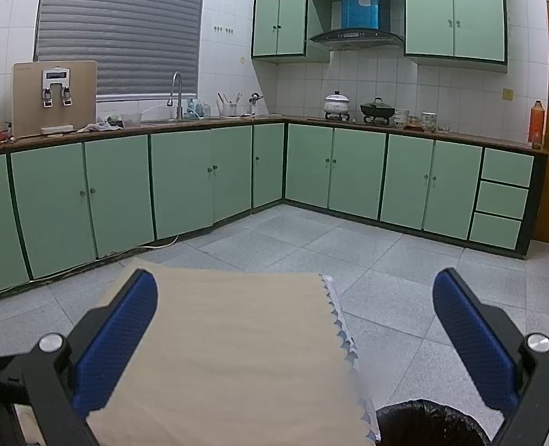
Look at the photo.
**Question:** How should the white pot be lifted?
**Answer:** Keep it level and steady

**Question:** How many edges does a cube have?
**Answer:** Twelve

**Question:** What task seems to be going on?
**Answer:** Unclear; the gripper is open and holding nothing

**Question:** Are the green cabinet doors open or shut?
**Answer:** The green cabinet doors are shut.

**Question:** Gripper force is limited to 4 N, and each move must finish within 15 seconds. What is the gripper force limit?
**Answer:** 4 N

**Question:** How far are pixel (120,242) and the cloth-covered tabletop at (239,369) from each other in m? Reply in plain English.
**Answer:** 1.61 metres or so.

